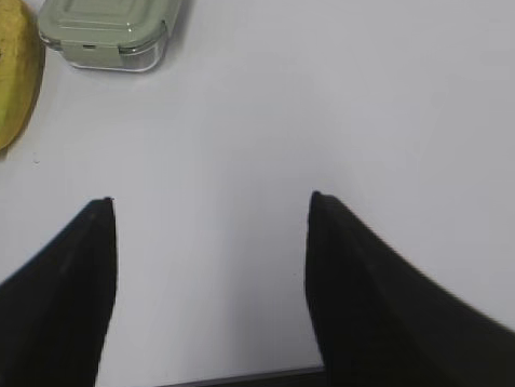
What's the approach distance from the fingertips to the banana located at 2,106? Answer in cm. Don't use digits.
Twenty-eight centimetres.
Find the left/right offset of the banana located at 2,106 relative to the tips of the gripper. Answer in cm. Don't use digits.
Left: fifteen centimetres.
